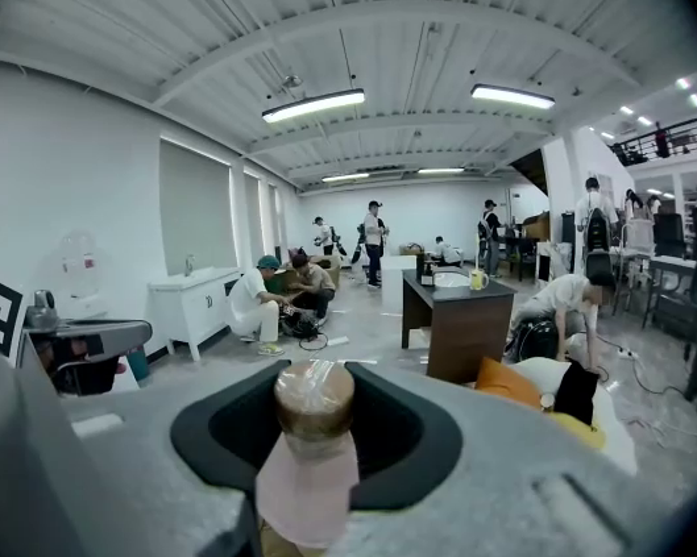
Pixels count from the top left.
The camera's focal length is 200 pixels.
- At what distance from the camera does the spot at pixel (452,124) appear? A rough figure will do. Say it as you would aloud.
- Two hundred forty-two centimetres
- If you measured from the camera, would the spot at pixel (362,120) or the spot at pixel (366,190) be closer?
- The spot at pixel (362,120)
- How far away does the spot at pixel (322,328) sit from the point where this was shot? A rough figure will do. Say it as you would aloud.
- Two hundred thirty-two centimetres
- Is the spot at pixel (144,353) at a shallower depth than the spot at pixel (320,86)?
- Yes
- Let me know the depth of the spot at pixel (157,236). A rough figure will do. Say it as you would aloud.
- One hundred forty-nine centimetres
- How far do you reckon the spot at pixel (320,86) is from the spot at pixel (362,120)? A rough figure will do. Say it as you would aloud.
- One hundred one centimetres
